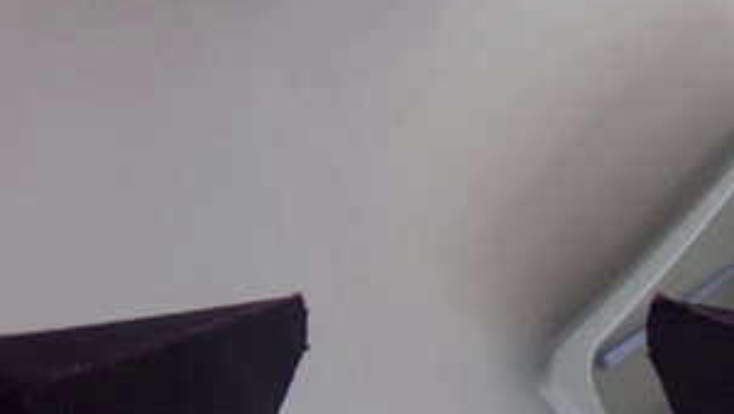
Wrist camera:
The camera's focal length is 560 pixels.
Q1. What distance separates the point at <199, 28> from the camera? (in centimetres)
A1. about 25.5 cm

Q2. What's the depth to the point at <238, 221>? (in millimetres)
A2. about 218 mm

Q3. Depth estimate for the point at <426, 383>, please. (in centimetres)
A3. about 20.7 cm

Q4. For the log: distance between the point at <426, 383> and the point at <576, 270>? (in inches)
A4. about 3.6 in

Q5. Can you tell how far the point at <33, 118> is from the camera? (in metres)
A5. about 0.213 m

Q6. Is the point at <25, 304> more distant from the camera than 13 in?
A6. nope

